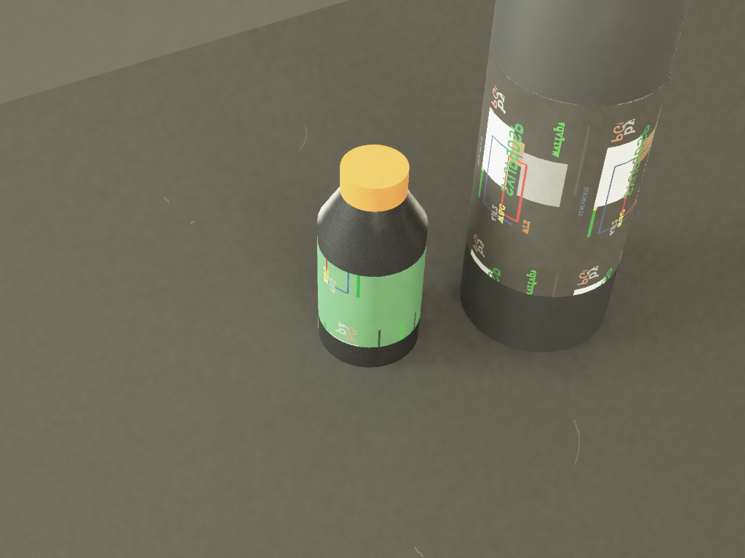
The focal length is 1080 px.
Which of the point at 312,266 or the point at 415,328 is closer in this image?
the point at 415,328

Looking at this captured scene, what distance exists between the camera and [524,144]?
1.480 ft

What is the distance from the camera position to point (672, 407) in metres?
0.51

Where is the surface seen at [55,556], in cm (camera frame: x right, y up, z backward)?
(-13.2, -11.6, -44.7)

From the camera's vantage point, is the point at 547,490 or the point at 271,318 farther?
the point at 271,318

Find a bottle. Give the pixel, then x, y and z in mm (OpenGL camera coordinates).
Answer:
(371,260), at (0, 8, -472)

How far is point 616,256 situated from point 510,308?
56 millimetres

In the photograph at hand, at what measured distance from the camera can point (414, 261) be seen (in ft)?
1.59

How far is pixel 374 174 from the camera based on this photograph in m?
0.46

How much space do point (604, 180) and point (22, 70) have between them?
1.77 meters

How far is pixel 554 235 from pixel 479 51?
0.28m

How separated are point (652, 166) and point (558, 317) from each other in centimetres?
16.8

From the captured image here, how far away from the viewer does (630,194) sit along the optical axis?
0.48m

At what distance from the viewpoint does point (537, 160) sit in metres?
0.45

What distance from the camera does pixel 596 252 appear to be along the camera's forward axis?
0.49 metres

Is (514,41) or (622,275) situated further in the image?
(622,275)

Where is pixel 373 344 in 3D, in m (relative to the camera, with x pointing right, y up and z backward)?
(0.001, -0.031, -0.512)

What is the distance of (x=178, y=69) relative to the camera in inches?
27.37
